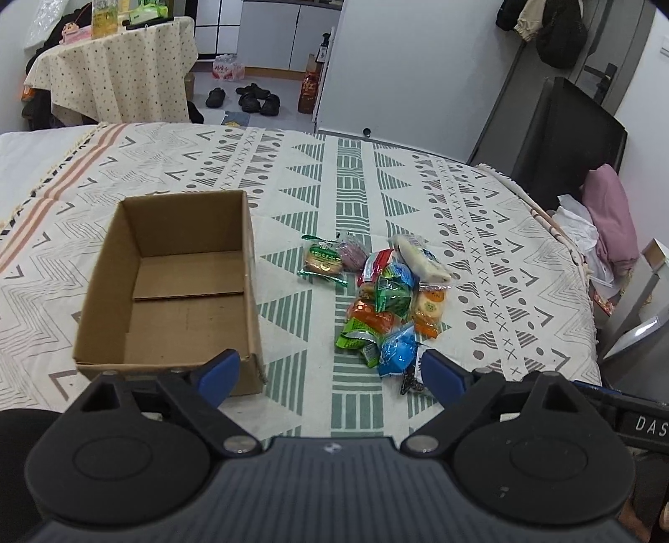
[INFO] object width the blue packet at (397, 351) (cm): 4
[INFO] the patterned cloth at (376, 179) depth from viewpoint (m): 0.57
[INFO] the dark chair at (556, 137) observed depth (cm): 58
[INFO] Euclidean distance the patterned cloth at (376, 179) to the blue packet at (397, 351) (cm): 38
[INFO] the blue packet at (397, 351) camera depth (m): 0.30
